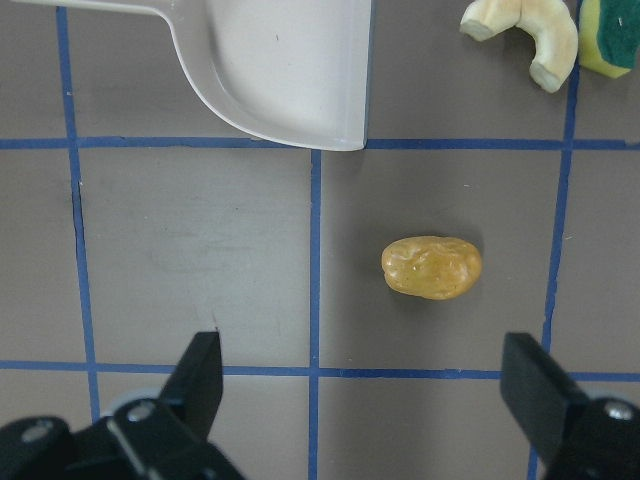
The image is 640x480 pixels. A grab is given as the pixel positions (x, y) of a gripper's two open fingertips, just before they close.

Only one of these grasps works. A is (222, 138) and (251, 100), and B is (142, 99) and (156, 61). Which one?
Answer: A

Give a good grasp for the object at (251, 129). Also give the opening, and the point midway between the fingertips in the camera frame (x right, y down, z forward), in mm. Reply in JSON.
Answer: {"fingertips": [[245, 146], [261, 110]], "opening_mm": 38, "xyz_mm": [-68, -105, 444]}

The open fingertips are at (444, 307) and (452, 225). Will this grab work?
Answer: Yes

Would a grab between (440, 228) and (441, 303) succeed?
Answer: Yes

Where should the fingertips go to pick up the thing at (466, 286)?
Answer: [[424, 305], [432, 225]]

